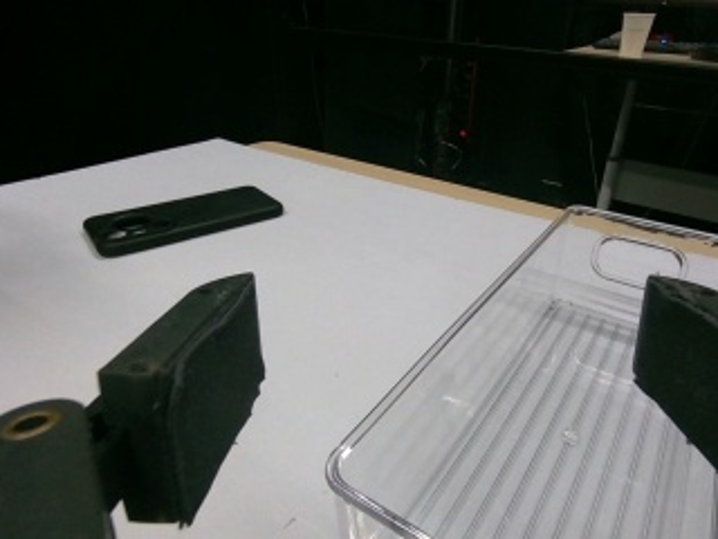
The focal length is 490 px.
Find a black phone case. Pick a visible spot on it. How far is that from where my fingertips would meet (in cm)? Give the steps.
Where the fingertips would meet: at (443, 297), depth ≈ 11.2 cm
Black phone case: at (146, 227), depth ≈ 41.7 cm
Forward = object depth - fingertip depth = 41.7 - 11.2 = 30.5 cm
Right of the fingertips ≈ -23.1 cm
Down from the fingertips ≈ -4.2 cm
Total distance = sqrt(forward^2 + right^2 + down^2) = sqrt(30.5^2 + (-23.1)^2 + (-4.2)^2) = 38.5 cm
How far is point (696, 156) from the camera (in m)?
1.610
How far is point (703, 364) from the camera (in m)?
0.080
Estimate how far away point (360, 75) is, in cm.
165.0
